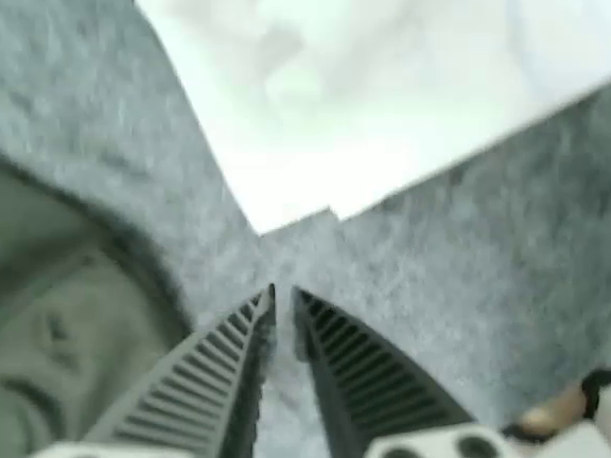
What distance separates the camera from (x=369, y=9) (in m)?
0.154

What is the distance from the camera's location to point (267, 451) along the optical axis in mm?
237

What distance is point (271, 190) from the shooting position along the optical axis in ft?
0.586

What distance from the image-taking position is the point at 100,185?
6.88 inches

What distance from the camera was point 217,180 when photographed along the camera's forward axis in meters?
0.177

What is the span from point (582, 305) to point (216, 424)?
0.180 m

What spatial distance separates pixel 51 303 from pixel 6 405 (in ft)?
0.149

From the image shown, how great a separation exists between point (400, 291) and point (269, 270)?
0.179ft

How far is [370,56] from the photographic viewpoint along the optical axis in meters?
0.160

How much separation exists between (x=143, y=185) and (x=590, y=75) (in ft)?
0.535

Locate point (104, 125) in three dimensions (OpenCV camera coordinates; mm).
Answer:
(-69, -36, 166)

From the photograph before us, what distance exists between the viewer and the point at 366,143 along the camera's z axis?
172 millimetres

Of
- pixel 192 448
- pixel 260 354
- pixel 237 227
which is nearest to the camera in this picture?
pixel 192 448

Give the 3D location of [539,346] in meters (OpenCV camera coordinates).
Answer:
(0.101, 0.051, 0.207)

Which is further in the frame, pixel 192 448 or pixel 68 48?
pixel 68 48

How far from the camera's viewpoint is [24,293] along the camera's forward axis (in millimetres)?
164

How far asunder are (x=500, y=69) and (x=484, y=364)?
0.125 meters

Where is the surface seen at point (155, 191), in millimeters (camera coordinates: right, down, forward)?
(-55, -14, 177)

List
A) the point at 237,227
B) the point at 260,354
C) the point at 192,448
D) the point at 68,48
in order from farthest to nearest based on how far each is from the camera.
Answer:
the point at 237,227
the point at 68,48
the point at 260,354
the point at 192,448

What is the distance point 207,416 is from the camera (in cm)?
8.5

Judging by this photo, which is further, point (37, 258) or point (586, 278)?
point (586, 278)

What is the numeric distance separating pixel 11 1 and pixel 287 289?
136 millimetres

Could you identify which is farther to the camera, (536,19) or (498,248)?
(498,248)
